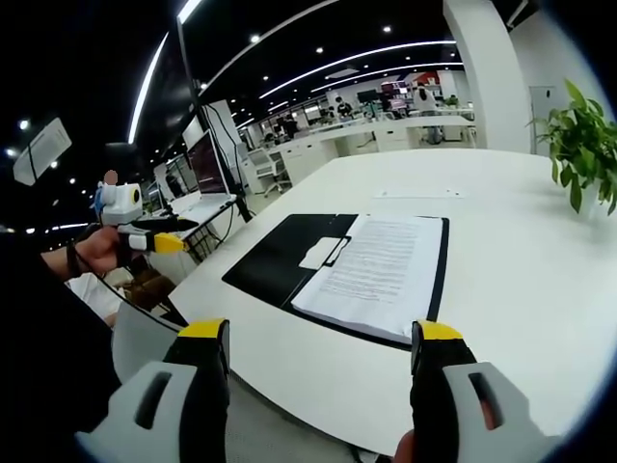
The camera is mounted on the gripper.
What distance is the folder located at x=281, y=255 from the camera at? Roughly is fine. Say it as you would aloud. -> Four hundred ninety-eight millimetres
Distance of point x=452, y=251 from the lens? Roughly is fine. Say it as you would aloud. -> Three hundred twenty millimetres
Along the viewing direction, how far away is point x=379, y=318? Roughly is fine. Say it as you would aloud. -> Two hundred fifty-seven millimetres
If you measured from the camera, would point x=463, y=223 or point x=312, y=161 be closer? -> Point x=463, y=223
I want to know how far point x=254, y=205 is from the camera. Roughly is fine. Say it as you would aloud. -> Three thousand two hundred fifty-seven millimetres
